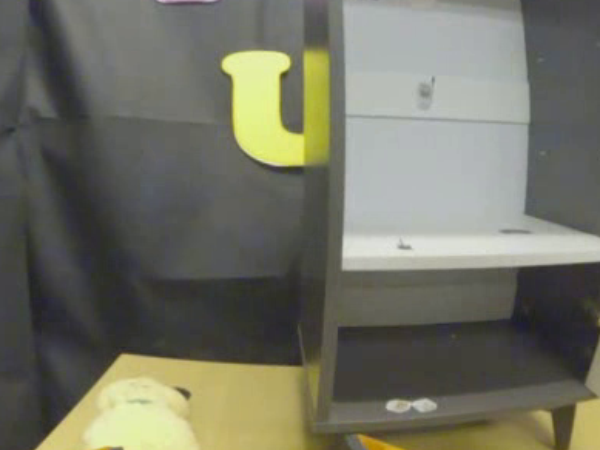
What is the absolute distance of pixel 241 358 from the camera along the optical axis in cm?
109.8

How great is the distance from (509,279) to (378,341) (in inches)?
10.67

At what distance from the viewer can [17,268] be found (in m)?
0.97

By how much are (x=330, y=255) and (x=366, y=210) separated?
0.30 metres

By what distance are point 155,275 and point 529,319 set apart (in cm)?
78.0

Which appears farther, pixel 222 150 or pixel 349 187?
pixel 222 150

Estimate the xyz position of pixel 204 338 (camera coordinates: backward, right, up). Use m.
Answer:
(-1.091, -0.213, -0.299)

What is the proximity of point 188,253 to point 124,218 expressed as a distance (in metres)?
0.17

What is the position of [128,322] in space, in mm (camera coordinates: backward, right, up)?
(-1074, -390, -264)

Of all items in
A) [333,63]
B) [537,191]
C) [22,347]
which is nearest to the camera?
[333,63]

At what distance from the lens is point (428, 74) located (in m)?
0.73

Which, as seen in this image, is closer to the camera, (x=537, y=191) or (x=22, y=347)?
(x=537, y=191)

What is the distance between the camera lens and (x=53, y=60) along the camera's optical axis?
1021mm

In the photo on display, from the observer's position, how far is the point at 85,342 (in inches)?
42.55

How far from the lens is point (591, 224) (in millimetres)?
596

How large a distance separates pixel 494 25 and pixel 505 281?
0.49 metres

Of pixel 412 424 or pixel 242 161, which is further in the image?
pixel 242 161

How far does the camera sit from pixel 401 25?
71.5 cm

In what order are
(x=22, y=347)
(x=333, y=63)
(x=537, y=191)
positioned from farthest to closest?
(x=22, y=347) > (x=537, y=191) > (x=333, y=63)

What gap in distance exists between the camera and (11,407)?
890 millimetres

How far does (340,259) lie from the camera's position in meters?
0.47

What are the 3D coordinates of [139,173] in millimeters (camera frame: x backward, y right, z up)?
(-1053, -357, 129)

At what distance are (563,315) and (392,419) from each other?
327mm
